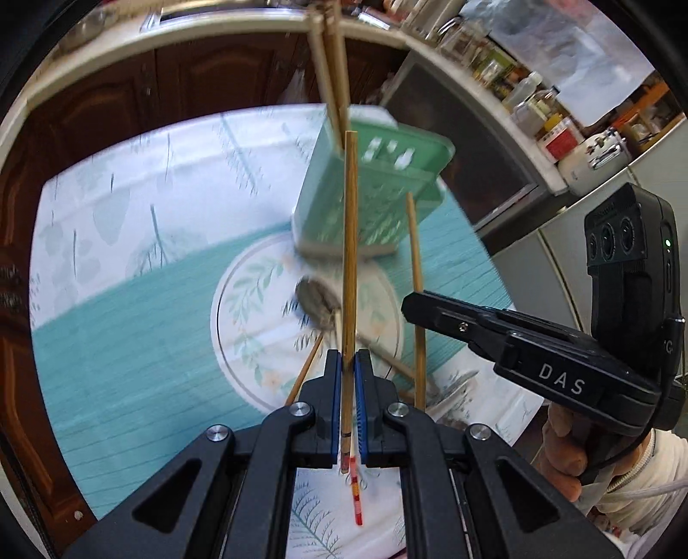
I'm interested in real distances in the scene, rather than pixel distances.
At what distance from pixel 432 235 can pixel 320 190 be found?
237mm

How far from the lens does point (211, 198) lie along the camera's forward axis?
0.289m

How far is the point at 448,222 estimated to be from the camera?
414mm

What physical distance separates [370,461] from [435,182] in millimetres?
275

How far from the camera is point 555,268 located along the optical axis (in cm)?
55.9

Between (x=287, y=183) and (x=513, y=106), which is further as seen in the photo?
(x=513, y=106)

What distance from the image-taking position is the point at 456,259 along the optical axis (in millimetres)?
390

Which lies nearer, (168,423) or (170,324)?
(168,423)

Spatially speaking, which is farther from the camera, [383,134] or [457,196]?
[457,196]

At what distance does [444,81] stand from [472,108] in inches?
5.37

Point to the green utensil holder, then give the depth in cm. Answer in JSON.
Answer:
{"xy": [370, 202], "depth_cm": 22.5}

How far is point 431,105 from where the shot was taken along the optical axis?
67.2 cm

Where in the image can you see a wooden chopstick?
(349, 258)

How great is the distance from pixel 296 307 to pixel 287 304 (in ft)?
0.035

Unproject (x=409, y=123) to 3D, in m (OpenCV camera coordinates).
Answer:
(0.237, -0.600, 0.787)

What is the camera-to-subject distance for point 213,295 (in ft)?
0.838

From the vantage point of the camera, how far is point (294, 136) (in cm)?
36.9

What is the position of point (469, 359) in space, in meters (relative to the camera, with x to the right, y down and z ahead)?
(0.178, 0.096, 0.333)

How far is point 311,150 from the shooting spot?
1.211ft
